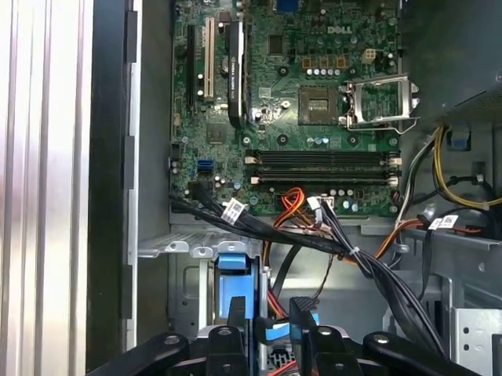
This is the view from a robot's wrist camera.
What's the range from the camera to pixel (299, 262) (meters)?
Approx. 0.347 meters.
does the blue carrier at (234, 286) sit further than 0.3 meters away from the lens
No.
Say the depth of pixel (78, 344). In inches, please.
Approx. 13.8 inches.
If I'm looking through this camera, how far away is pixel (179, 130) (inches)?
Approx. 13.2 inches.
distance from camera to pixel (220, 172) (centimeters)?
Approx. 33.3 centimeters.
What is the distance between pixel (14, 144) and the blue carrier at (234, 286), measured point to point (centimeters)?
Approx. 33.1 centimeters.
